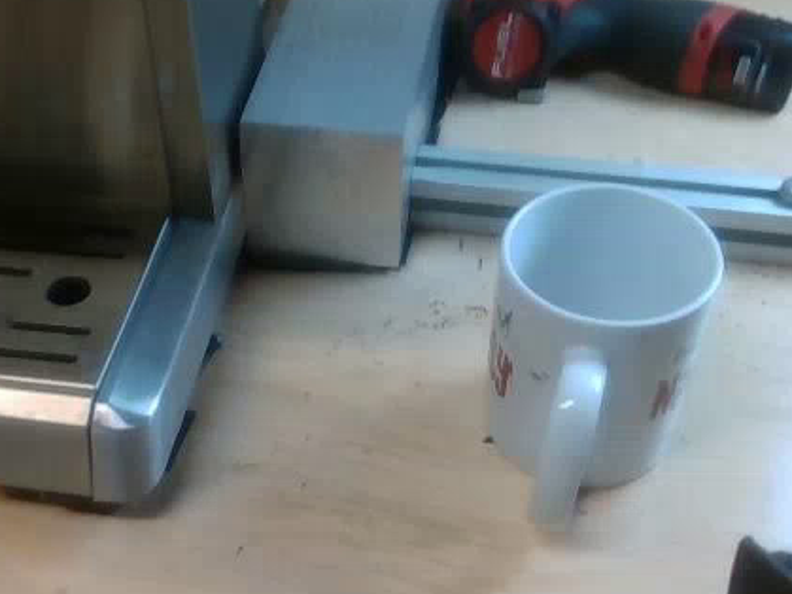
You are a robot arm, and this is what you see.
Measured across, the mug comes to 0.08 m.
Along its longest axis, the mug measures 0.13 m.
From where the picture was taken, the mug is about 0.49 m away.
